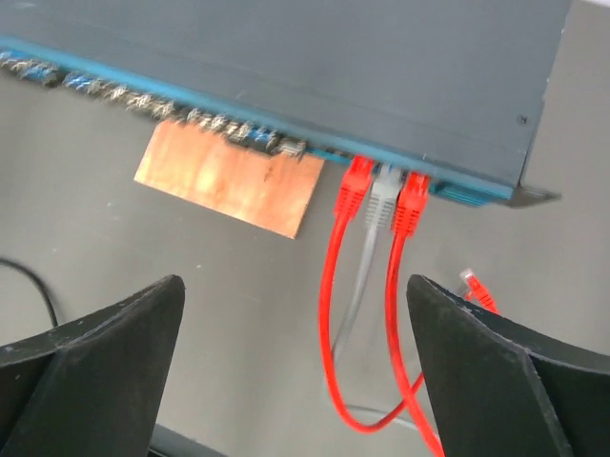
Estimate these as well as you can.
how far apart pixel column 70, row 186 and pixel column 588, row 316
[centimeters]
I get 67.2 cm.
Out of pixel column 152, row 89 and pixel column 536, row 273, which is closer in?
Pixel column 152, row 89, I think.
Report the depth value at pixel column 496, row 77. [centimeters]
That's 17.2 cm.
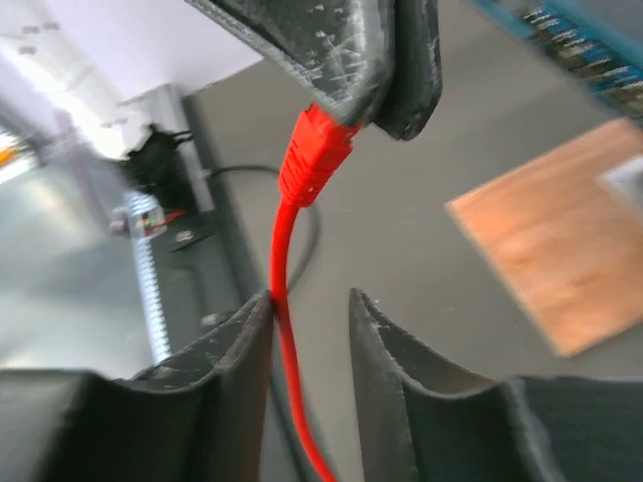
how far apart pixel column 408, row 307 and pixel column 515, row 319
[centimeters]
I get 12.0 cm.
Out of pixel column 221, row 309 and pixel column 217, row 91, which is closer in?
Pixel column 221, row 309, I think.
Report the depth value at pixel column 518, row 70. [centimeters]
That's 60.4 cm.
